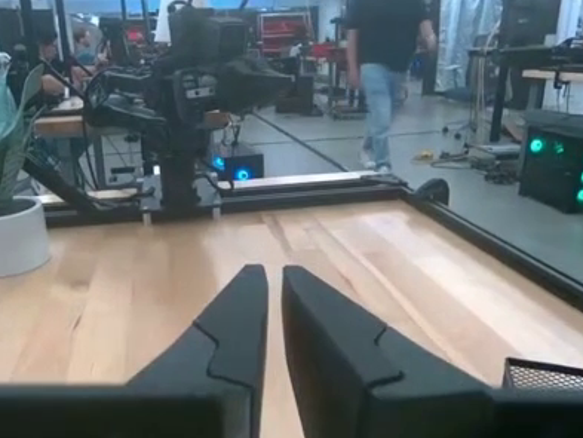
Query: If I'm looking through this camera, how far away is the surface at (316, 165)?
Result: 405.4 centimeters
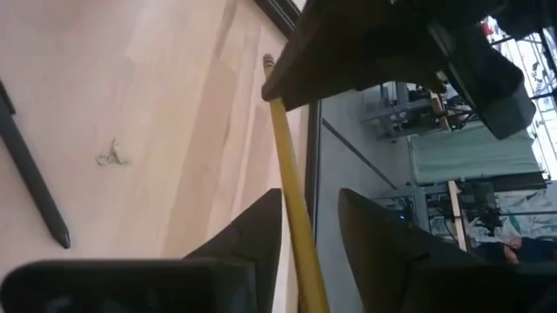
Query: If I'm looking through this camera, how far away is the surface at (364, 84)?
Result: 13.2 centimeters
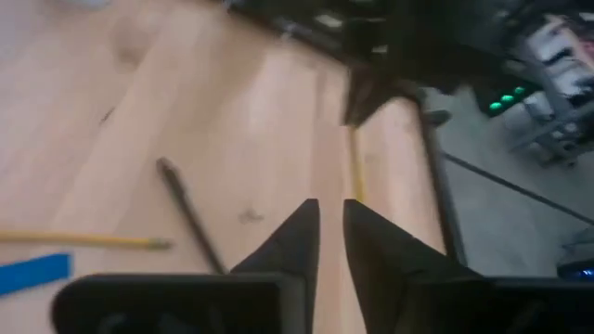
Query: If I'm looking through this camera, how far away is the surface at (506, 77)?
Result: 19.3 centimeters
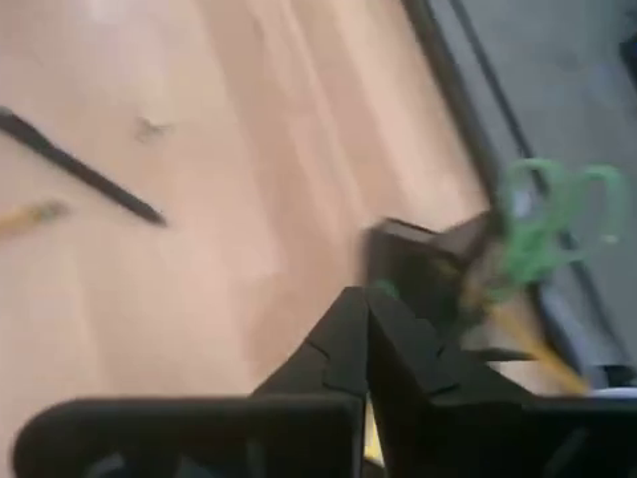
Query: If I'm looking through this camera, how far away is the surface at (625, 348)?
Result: 165.6 centimeters
